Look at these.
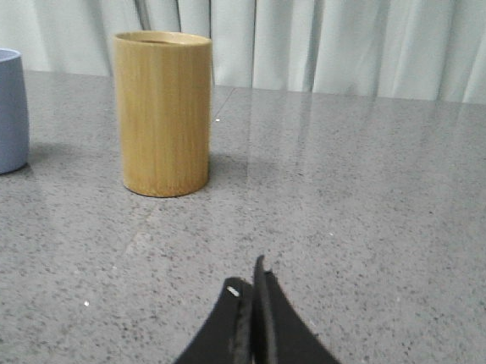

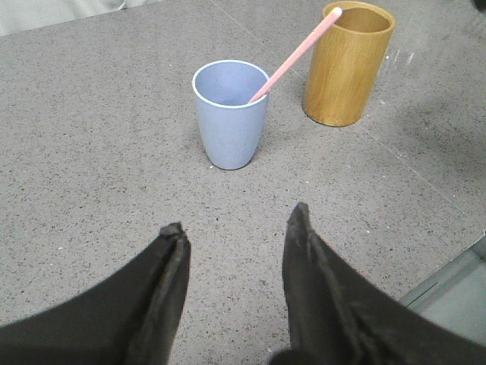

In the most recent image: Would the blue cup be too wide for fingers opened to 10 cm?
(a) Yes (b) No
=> b
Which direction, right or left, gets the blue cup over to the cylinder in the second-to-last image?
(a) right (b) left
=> a
